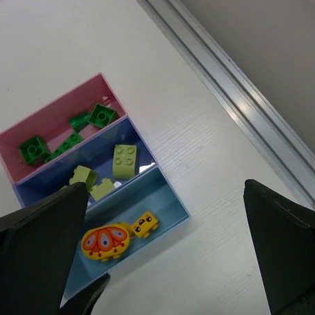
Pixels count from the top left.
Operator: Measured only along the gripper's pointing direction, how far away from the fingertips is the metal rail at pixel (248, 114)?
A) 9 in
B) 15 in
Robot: A)
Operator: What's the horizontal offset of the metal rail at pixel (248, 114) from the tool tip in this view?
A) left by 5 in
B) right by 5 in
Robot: B)
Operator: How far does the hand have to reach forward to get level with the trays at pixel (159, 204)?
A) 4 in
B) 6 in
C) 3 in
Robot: A)
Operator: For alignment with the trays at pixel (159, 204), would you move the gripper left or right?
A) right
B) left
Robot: B)
